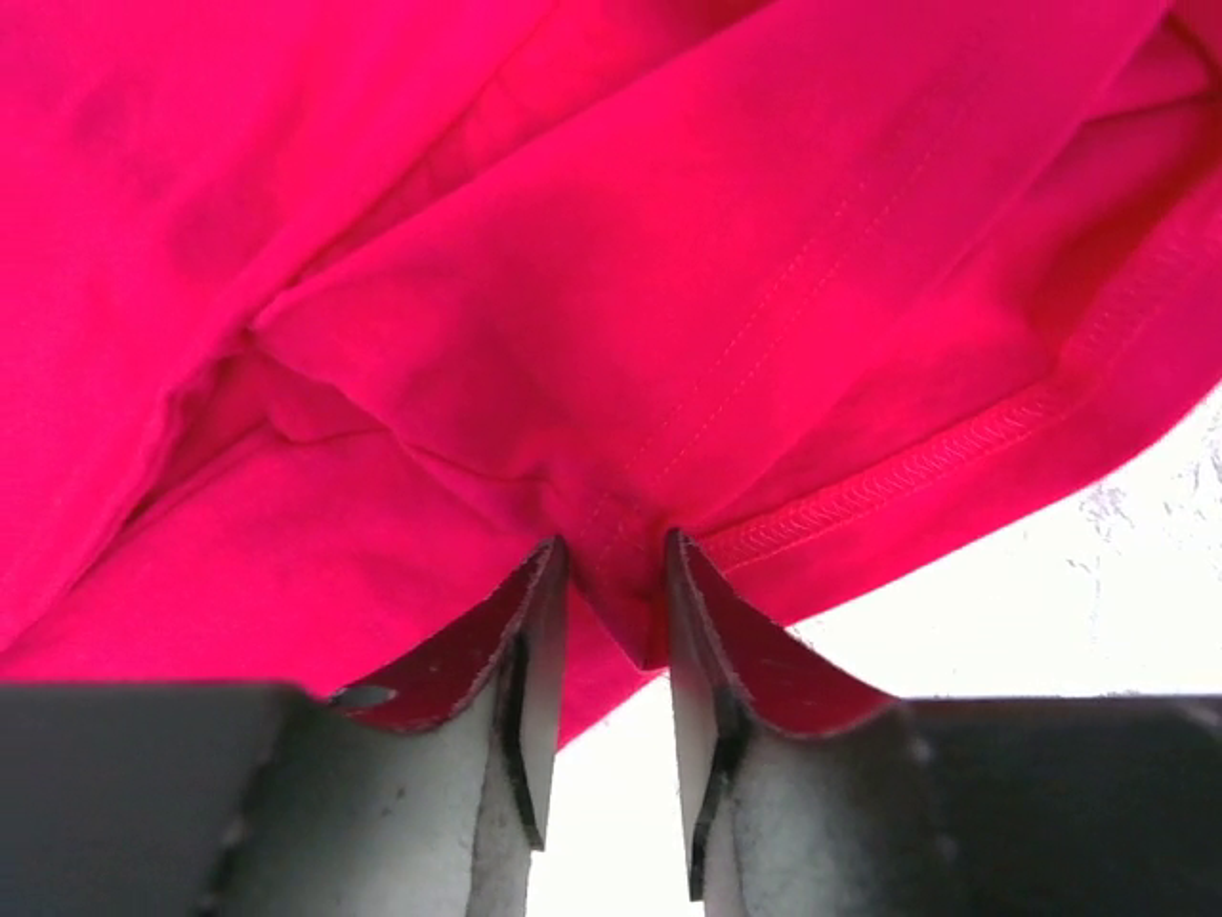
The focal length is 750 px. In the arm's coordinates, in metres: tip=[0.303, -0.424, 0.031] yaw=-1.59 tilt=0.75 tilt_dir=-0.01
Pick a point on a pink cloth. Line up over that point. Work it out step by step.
Pink cloth: pixel (392, 291)
Where the gripper would land: (613, 554)
Offset right in the image ≈ -0.039 m
Offset up in the image ≈ 0.050 m
Image right, in the arm's axes = (cos(yaw), sin(yaw)) = (cos(-1.59), sin(-1.59)) = (-0.019, -1.000)
Image up, in the arm's axes = (-sin(yaw), cos(yaw)) = (1.000, -0.019)
Move = offset right * image right + offset up * image up = -0.039 * (-0.019, -1.000) + 0.050 * (1.000, -0.019) = (0.051, 0.038) m
Goal = tip + move = (0.303, -0.424) + (0.051, 0.038) = (0.354, -0.386) m
Length of the move = sqrt(0.051^2 + 0.038^2) = 0.064 m
Already lined up (within 0.02 m)? 0.064 >= 0.02, so no
